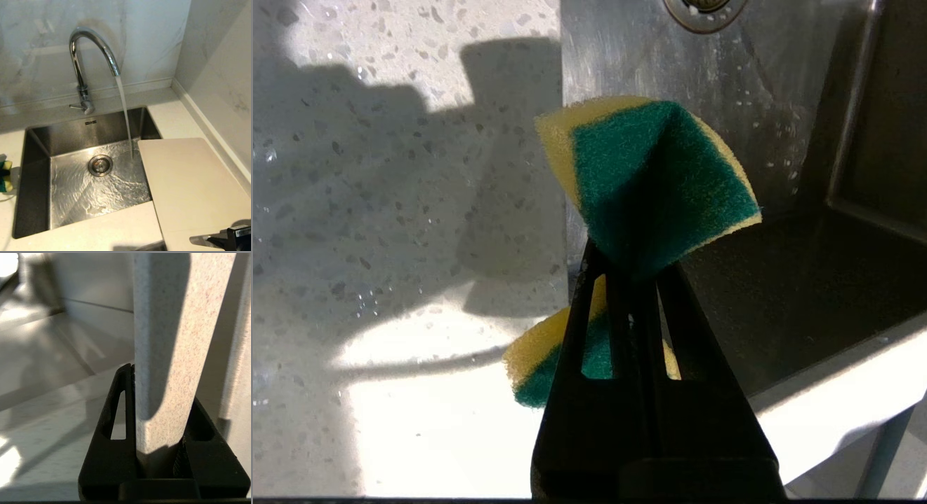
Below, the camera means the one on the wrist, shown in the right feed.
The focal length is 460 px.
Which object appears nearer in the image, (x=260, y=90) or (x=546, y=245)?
(x=260, y=90)

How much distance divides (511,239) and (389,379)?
0.063 m

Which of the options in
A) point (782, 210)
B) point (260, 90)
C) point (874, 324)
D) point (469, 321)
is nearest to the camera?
point (260, 90)

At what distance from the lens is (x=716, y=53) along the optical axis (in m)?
0.436

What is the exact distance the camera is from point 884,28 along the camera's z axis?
0.496 meters

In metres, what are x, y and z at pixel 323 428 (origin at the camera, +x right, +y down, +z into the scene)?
(-0.089, 0.059, 0.149)

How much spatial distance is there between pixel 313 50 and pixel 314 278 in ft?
0.202

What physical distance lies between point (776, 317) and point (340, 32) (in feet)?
1.223

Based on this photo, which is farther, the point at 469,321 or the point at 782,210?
the point at 782,210

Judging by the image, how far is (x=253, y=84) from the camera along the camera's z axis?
0.108 m

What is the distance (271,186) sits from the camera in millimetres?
117

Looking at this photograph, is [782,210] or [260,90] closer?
[260,90]

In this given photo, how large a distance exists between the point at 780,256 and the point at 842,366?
173mm

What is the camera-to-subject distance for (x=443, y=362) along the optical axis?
161 mm

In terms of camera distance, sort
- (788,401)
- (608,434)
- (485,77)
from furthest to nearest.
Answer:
(788,401) → (485,77) → (608,434)

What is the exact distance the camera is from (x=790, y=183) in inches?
21.49

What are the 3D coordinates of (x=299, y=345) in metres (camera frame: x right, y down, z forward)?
(-0.088, 0.028, 0.135)

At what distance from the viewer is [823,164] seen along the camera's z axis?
559 millimetres

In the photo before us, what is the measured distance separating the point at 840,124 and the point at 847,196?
0.089 metres

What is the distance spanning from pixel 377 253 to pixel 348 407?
0.056 meters

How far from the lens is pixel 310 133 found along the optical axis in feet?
0.383

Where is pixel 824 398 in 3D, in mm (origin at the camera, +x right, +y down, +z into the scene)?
(168, 105, 326)

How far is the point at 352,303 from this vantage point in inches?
5.44
